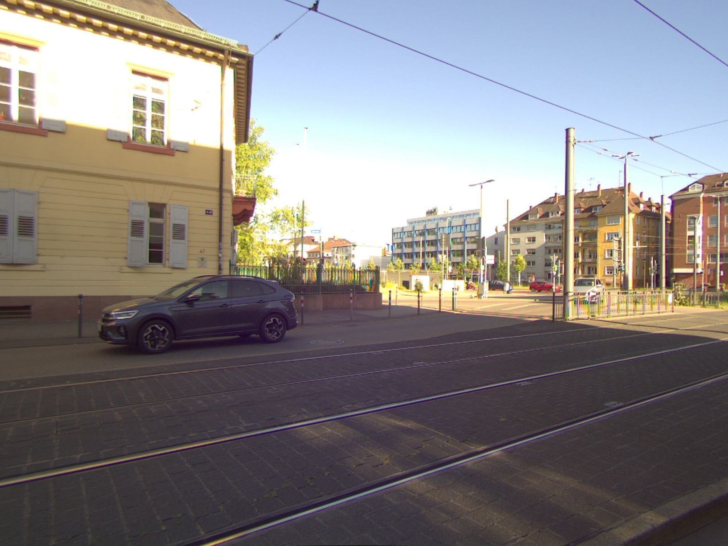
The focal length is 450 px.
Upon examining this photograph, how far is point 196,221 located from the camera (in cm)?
1528

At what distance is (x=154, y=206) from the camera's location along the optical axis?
54.2 feet

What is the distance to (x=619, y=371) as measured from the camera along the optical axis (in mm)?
6891

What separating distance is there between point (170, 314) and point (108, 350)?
1.34 m

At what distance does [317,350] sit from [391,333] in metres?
3.33

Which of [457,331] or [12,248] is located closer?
[457,331]

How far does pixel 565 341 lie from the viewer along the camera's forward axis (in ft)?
31.7

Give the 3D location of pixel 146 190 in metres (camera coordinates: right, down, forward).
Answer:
(-7.06, -2.57, 14.39)

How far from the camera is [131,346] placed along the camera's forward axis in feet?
29.8

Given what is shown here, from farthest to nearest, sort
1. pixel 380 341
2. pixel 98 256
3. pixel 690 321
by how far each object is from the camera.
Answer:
pixel 690 321, pixel 98 256, pixel 380 341

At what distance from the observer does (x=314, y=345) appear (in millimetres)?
9009

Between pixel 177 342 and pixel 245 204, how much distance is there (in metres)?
10.4

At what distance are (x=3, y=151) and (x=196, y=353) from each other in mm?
9369

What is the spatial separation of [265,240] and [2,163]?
1947 inches

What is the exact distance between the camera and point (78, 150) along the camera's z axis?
13.4 m

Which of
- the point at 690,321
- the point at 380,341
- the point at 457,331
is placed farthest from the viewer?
the point at 690,321

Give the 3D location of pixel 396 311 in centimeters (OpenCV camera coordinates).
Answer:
(125, 147, 1770)

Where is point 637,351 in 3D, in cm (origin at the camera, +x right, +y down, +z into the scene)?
(524, 145, 871)

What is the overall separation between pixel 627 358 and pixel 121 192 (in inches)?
561

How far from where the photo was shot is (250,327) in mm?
9832

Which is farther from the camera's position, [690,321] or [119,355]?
[690,321]

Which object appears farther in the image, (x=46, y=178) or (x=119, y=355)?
(x=46, y=178)

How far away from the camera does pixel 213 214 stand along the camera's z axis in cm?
1556
